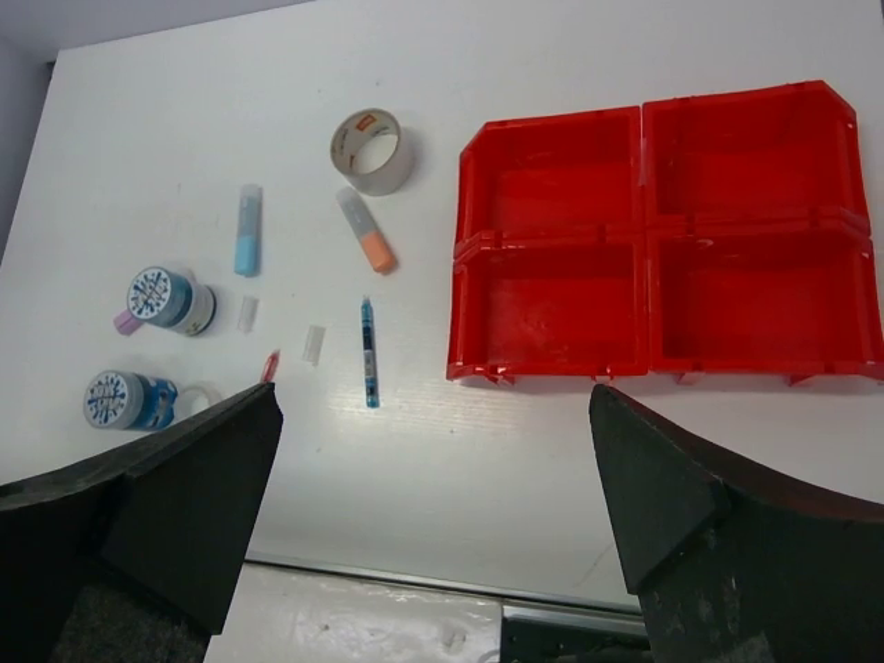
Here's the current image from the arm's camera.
### how far r the fingers from the blue pen seen at 373,399
Roughly is fine.
0.43 meters

